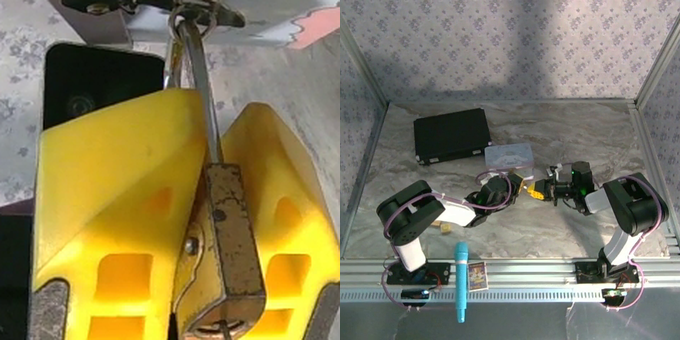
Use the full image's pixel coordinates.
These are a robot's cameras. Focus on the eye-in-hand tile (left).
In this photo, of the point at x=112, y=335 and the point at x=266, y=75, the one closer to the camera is the point at x=112, y=335.
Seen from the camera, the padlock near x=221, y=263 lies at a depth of 8.9 cm.
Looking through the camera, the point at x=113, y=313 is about 10.3 cm away.
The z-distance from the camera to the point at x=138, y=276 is 10.3 cm.
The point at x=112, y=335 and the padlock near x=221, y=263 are 3.2 cm apart.
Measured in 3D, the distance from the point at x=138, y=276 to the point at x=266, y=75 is 36.9 cm.
